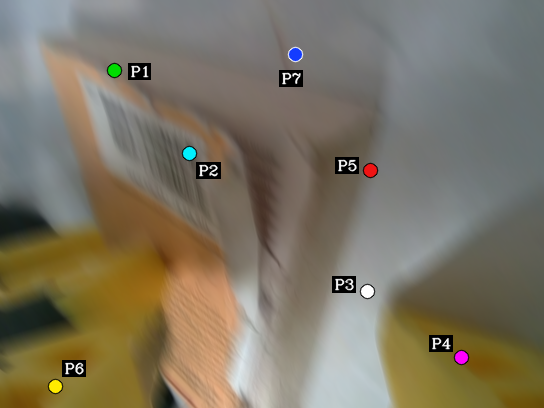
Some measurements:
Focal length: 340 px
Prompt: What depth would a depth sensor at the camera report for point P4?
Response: 7.0 cm

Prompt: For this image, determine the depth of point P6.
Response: 5.9 cm

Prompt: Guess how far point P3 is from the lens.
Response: 9.2 cm

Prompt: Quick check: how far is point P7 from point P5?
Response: 3.0 cm

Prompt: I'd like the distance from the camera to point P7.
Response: 7.3 cm

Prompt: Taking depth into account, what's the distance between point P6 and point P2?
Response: 5.0 cm

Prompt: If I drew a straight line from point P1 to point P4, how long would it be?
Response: 10.4 cm

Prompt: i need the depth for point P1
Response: 8.3 cm

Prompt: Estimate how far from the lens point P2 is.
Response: 7.3 cm

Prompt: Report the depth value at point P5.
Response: 7.4 cm

